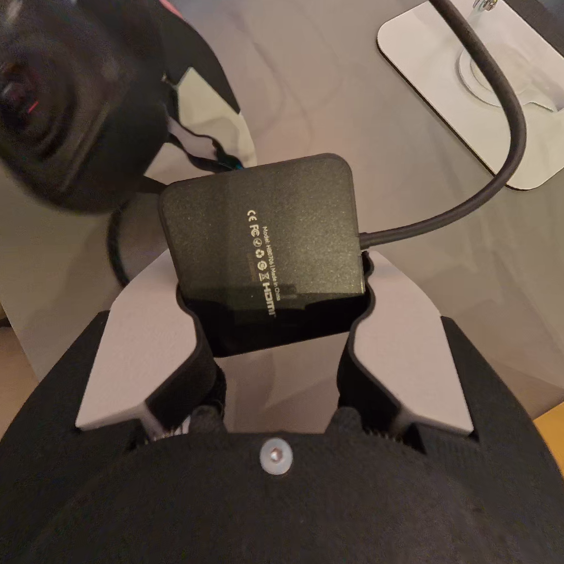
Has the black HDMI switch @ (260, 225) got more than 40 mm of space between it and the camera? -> yep
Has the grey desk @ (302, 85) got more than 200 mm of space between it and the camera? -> yep
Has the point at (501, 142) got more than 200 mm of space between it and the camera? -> yep
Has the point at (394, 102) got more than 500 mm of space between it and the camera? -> nope
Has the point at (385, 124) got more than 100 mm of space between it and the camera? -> yep
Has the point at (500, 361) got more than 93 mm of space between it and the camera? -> yep
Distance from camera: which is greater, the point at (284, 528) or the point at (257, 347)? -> point at (257, 347)
